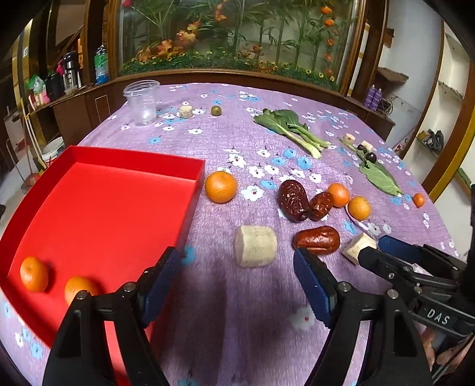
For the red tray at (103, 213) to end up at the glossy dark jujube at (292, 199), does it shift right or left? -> Right.
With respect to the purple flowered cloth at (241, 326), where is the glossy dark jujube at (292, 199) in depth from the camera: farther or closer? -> Farther.
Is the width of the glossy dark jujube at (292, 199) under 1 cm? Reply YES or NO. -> NO.
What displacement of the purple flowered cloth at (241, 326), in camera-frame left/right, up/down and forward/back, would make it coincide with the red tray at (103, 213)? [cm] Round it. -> Left: 15 cm, then up: 8 cm, then forward: 5 cm.
